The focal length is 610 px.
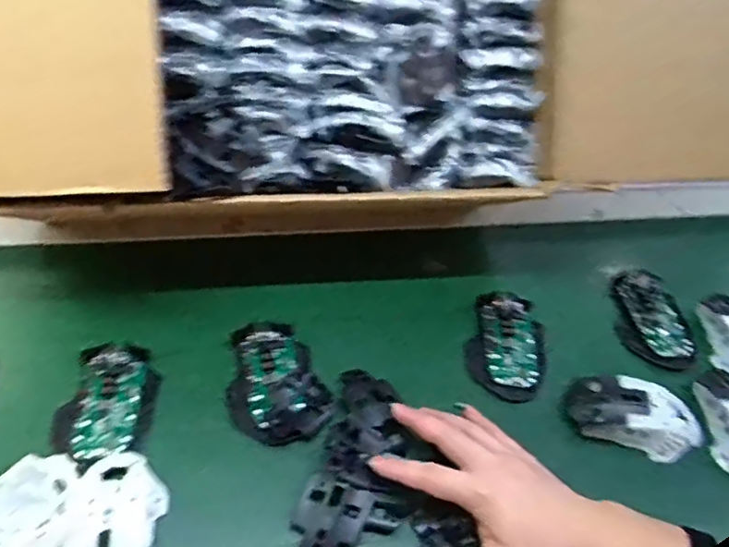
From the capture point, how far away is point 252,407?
51.9 cm

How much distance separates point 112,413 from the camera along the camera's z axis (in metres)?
0.496

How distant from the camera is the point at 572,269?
0.694m

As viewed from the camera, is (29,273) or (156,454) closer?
(156,454)

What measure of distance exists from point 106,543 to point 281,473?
137mm

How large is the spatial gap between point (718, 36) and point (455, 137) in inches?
8.45

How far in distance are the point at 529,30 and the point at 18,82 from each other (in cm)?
42.8

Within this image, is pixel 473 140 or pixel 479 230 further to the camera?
pixel 479 230

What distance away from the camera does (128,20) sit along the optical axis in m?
0.411

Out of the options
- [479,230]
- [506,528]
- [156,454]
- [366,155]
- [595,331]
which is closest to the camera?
[506,528]

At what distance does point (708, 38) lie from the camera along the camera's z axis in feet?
1.557

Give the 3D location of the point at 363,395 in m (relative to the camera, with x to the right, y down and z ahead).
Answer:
(-0.001, 0.104, 0.523)

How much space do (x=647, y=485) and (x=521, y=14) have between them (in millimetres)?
440

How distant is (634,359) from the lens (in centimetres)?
58.9

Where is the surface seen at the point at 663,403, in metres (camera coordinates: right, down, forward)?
(0.258, 0.112, 0.536)

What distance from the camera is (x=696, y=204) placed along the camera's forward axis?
0.749 metres

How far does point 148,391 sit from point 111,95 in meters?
0.244

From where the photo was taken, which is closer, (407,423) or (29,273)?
(407,423)

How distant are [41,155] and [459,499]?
0.397 meters

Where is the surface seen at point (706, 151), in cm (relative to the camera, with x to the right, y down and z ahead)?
(38.5, -13.8, 70.0)

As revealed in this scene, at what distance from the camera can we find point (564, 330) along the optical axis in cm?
60.5

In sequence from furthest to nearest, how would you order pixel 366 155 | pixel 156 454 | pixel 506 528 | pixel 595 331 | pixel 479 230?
pixel 479 230
pixel 595 331
pixel 366 155
pixel 156 454
pixel 506 528

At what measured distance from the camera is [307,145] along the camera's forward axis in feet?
1.786
